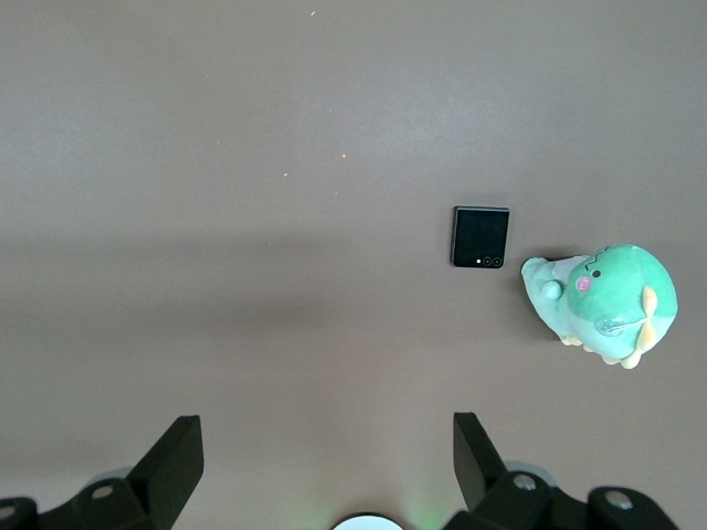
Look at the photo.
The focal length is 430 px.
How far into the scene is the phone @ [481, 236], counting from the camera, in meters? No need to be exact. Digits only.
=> 0.59
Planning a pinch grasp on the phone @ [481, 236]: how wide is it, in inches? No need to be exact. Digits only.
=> 3
